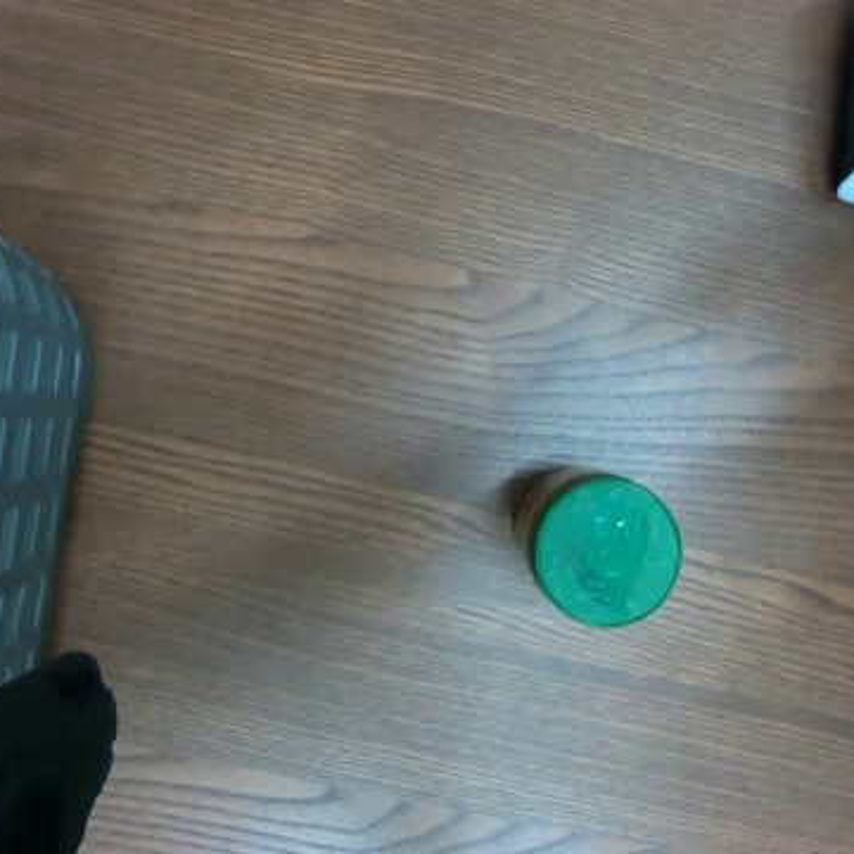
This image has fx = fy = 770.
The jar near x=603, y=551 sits 33.4cm from the camera.
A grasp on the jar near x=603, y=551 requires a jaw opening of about 6.6cm.
